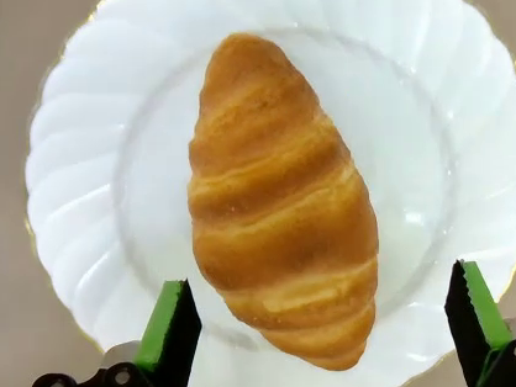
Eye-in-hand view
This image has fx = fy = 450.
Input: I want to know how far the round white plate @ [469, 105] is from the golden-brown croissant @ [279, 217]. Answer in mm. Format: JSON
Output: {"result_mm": 94}
